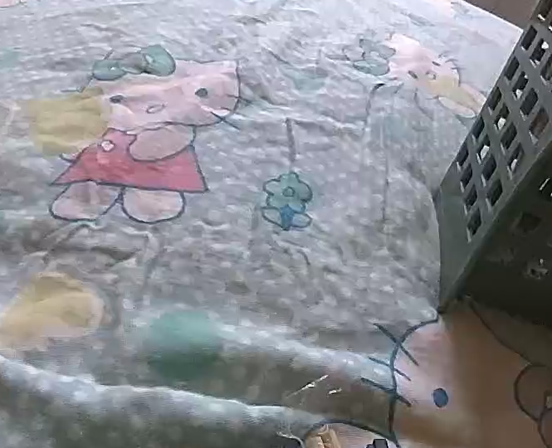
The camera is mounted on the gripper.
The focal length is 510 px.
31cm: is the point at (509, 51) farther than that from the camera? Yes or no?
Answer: yes
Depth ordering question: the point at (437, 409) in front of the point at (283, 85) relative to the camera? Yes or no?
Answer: yes
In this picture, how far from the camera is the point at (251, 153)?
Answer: 19.5cm
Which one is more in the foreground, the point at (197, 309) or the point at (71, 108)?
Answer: the point at (197, 309)
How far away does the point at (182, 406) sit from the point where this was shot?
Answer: 11.8cm
